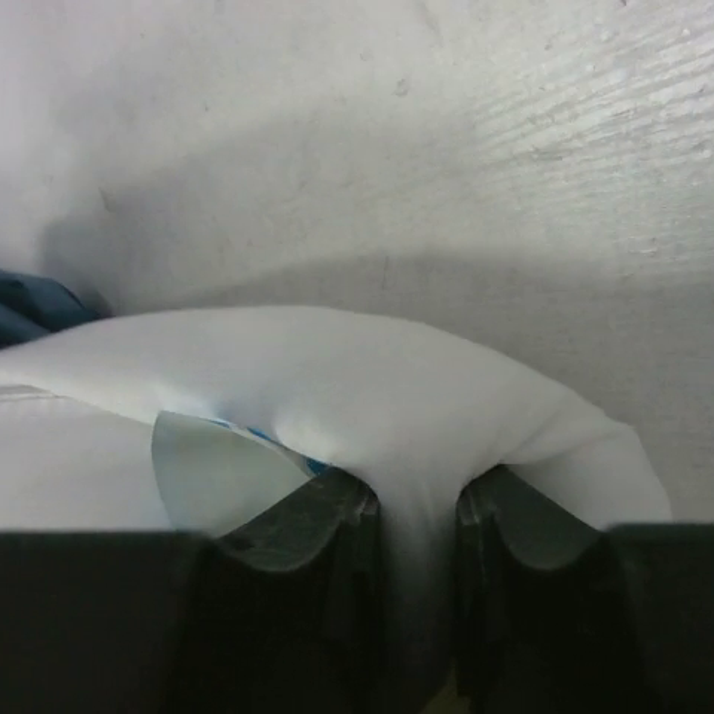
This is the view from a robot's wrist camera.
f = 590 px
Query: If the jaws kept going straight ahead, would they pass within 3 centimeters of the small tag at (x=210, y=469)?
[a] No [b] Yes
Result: a
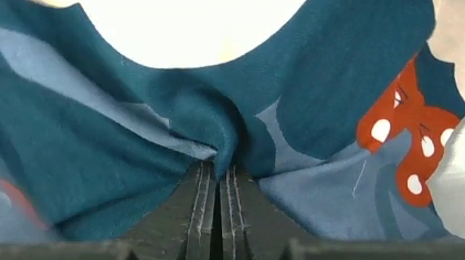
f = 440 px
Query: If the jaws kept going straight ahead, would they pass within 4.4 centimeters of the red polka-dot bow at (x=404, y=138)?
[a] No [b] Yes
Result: a
